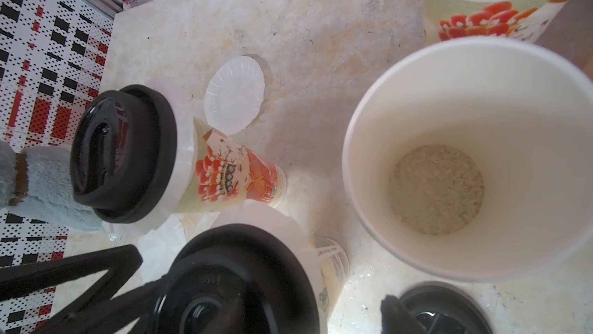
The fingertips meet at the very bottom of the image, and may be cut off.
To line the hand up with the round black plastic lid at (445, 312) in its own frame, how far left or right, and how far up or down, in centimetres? You'd move 12.1cm right and 10.2cm down.
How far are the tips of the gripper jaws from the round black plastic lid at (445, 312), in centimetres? Estimated at 17.7cm.
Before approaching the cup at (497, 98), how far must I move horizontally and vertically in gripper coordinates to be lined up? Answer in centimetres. You'd move 8.6cm right and 7.3cm up.
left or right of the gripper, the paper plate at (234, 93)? My answer: left.
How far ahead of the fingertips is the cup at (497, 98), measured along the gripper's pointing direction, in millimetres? Something like 52mm.
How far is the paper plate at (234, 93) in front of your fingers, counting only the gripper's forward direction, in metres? Looks like 0.323m.
